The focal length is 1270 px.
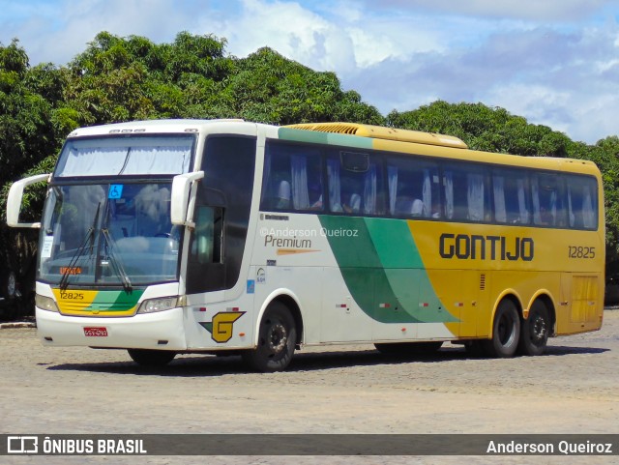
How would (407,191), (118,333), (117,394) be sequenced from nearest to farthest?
(117,394)
(118,333)
(407,191)

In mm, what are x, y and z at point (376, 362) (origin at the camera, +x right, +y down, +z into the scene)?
(1178, 2272, 22203)

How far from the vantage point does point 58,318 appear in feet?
57.4

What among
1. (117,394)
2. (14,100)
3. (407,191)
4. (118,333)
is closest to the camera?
(117,394)

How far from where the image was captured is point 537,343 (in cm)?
2478

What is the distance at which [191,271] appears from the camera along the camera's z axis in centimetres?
1714

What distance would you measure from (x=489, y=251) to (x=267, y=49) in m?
26.6

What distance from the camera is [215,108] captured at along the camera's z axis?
121ft

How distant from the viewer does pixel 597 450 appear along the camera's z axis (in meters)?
10.3

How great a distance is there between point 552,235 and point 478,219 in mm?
2593

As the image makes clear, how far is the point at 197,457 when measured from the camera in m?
9.48

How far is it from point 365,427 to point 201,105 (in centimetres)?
2709

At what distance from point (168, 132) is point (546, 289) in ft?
33.4

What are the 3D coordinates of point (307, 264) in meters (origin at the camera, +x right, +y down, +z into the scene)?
(-0.04, 0.49, 19.33)

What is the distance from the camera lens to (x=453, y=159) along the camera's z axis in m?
22.5

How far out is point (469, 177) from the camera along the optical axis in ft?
74.7

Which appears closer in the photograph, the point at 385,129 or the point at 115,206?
the point at 115,206

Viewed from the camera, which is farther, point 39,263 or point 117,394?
point 39,263

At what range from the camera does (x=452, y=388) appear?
16.8 metres

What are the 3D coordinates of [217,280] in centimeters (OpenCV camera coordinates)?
(-128, 67, 1761)

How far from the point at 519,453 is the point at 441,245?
1217cm

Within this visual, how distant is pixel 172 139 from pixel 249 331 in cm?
292

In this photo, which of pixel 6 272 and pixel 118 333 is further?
pixel 6 272
